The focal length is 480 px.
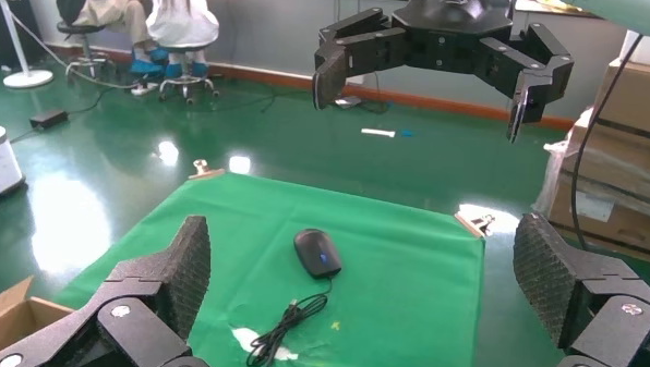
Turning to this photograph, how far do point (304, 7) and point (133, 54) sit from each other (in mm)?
1383

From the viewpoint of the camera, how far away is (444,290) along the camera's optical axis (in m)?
0.718

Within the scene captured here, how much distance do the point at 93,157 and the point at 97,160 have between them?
0.173 ft

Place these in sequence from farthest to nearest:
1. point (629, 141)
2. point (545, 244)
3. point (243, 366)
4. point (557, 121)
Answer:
point (557, 121), point (629, 141), point (243, 366), point (545, 244)

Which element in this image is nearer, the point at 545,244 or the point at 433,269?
the point at 545,244

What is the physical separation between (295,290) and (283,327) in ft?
0.263

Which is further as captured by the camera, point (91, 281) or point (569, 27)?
point (569, 27)

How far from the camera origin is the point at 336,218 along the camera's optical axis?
0.867 meters

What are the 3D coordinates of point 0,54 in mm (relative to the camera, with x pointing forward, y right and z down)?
(3740, -2514, -995)

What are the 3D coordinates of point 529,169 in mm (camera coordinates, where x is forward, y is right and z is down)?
(2686, 1167, -80)

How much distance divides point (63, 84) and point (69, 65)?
0.291m

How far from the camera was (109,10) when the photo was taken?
330.7 cm

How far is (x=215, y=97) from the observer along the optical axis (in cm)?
350.0

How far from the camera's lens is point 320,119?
3.205m

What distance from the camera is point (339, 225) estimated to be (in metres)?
0.846

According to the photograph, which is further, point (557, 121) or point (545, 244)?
point (557, 121)

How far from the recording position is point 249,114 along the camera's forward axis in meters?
3.247

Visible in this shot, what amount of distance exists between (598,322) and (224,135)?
2.986m

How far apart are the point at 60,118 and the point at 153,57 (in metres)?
0.894

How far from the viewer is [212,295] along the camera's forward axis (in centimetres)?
69.4

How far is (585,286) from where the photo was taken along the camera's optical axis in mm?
112

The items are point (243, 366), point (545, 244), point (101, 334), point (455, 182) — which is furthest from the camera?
point (455, 182)

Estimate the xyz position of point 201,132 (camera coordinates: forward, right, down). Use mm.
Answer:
(3014, -777, -319)
